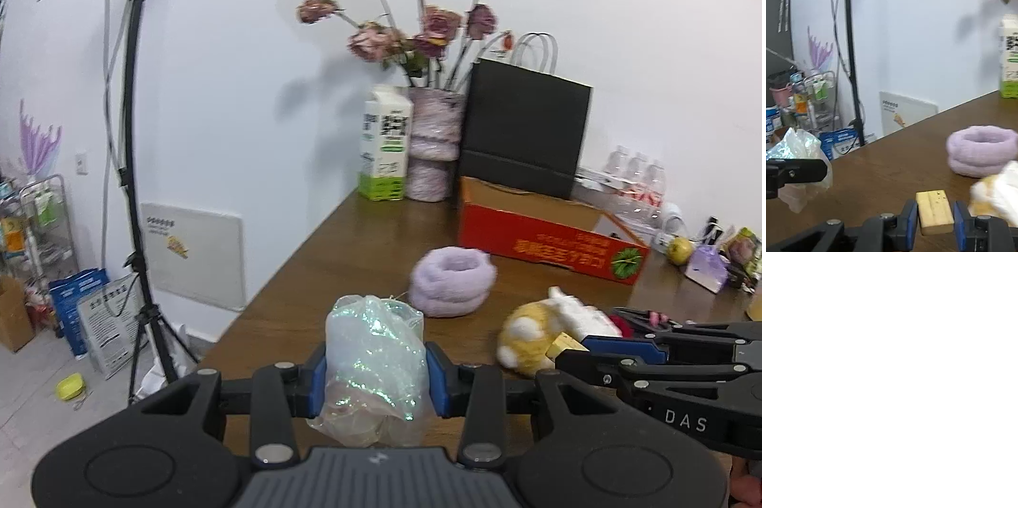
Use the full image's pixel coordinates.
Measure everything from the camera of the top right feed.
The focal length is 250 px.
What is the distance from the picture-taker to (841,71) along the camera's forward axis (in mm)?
1686

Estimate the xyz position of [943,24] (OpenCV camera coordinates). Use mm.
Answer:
(193, -413, 919)

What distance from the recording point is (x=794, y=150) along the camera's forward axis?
191 millimetres

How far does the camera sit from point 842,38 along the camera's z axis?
1.563 meters

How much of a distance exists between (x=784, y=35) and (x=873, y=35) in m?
1.609

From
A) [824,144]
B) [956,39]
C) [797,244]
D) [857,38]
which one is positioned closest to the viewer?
[797,244]

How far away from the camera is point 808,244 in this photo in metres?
0.076

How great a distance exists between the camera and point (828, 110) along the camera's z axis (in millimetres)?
1829

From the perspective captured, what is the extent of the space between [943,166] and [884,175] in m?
0.086

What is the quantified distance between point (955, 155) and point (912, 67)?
890 mm

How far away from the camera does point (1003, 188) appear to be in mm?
170

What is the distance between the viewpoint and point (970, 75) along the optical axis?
35.24 inches

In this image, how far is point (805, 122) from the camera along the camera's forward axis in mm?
1869

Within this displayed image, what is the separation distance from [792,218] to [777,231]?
0.028m

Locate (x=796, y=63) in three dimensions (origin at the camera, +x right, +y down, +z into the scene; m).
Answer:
(-0.997, -0.652, 2.366)

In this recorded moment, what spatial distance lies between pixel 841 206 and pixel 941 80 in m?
0.830

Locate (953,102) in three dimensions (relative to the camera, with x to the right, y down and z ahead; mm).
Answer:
(253, -98, 1006)

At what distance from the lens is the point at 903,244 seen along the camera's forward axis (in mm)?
88

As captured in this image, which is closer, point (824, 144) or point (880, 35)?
point (880, 35)

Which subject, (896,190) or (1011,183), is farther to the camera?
(896,190)

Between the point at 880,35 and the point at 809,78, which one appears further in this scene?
the point at 809,78

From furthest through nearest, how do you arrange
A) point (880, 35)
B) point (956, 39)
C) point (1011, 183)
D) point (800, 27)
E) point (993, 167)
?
point (800, 27), point (880, 35), point (956, 39), point (993, 167), point (1011, 183)

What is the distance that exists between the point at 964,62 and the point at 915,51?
0.893 feet
